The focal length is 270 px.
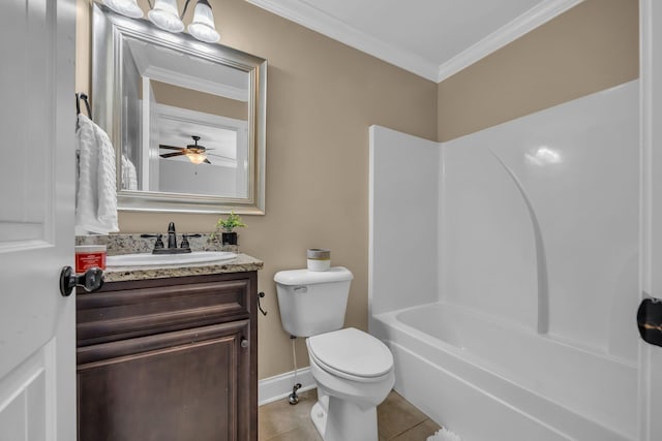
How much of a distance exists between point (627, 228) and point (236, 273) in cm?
197

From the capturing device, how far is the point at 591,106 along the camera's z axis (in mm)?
1554

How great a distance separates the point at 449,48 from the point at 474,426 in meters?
2.54

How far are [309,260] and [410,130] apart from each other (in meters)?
1.43

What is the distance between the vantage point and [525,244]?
1825 mm

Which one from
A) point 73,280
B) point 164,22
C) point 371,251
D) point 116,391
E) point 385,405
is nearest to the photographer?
point 73,280

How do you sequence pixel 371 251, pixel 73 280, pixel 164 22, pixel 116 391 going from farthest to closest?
pixel 371 251, pixel 164 22, pixel 116 391, pixel 73 280

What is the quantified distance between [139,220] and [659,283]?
1.85m

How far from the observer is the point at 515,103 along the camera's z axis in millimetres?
1954

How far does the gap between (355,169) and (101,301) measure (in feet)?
5.23

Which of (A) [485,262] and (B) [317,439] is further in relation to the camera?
(A) [485,262]

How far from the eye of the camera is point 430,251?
7.76ft

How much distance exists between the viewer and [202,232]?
1.50m

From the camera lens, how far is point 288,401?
170 cm

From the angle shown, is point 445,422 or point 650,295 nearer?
point 650,295

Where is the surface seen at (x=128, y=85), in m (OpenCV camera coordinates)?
(-1.00, -0.67, 1.35)

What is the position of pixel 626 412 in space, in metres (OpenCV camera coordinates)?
(1.41, 0.92, 1.31)

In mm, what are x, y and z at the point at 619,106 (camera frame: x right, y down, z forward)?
(1530, -604, 1451)

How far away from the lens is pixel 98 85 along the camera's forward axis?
1271 millimetres

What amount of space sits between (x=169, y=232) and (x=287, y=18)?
59.4 inches

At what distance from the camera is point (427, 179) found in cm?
234

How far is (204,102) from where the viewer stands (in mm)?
1548

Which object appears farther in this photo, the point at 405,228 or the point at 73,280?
the point at 405,228
